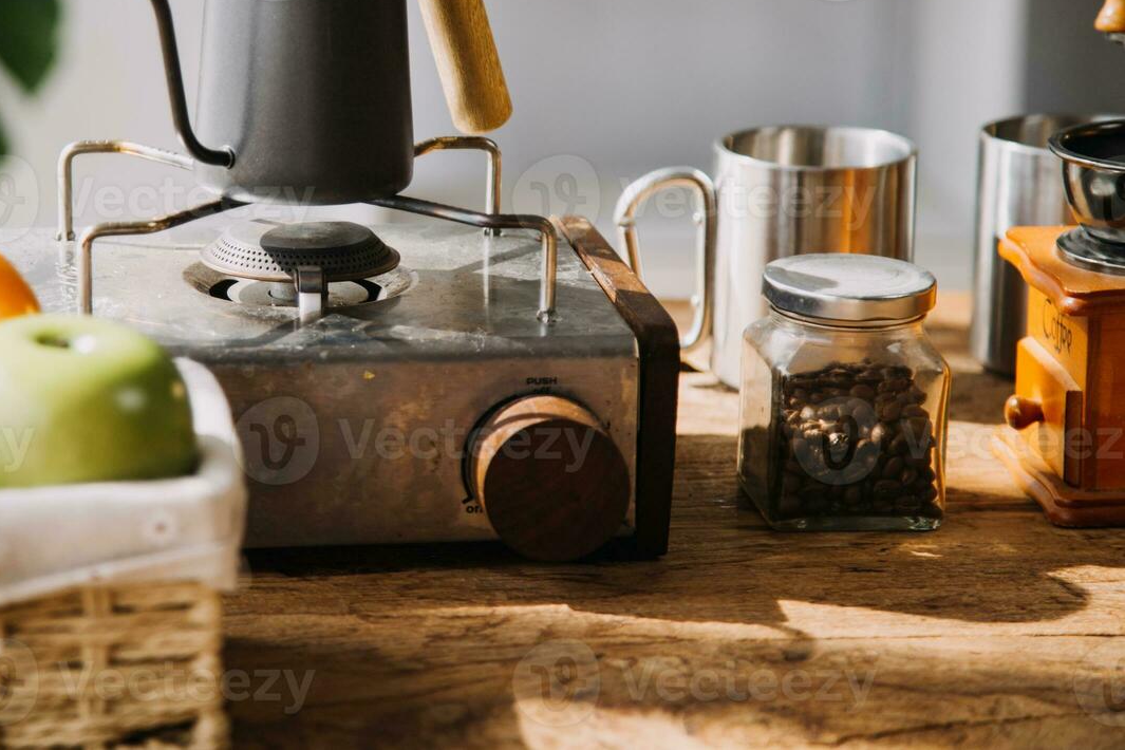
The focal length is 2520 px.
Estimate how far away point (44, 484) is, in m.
0.832
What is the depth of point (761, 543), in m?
1.019
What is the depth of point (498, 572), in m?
0.995
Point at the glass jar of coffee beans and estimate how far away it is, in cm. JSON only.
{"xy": [843, 396], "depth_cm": 101.0}
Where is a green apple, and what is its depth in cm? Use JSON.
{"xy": [58, 406], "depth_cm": 82.8}
